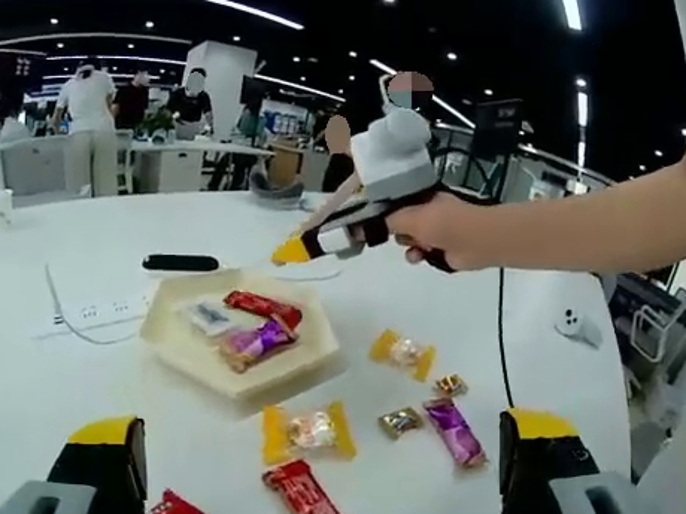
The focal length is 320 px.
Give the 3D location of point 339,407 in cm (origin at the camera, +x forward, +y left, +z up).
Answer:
(25.2, 0.1, -13.0)

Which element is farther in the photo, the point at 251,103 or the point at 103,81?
the point at 251,103

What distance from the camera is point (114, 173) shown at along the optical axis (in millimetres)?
1735

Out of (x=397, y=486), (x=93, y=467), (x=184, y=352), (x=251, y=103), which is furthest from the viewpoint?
(x=251, y=103)

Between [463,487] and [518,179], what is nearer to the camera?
[463,487]

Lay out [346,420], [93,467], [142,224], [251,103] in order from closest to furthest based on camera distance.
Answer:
[93,467] → [346,420] → [142,224] → [251,103]

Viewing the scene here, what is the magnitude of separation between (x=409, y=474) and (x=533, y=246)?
217mm

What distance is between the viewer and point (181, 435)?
0.19m

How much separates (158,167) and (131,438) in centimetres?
277.7

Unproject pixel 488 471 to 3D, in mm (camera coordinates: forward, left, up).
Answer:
(217, -139, -192)

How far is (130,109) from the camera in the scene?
8.864 ft

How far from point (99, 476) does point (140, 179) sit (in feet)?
10.19

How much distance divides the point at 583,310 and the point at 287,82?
20.156 ft

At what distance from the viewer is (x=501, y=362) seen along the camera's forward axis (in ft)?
1.29

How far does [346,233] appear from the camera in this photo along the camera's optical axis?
0.29 metres

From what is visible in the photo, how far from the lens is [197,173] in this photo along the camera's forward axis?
2.51m

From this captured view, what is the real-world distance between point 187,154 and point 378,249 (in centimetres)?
233.0

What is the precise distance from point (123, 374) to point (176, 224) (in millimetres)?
448

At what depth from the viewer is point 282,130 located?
546.8 centimetres

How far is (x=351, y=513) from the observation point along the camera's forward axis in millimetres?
169

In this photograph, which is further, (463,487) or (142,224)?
(142,224)

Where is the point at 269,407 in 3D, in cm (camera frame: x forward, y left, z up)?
(24.0, 6.1, -12.7)

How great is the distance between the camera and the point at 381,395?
29.5 cm
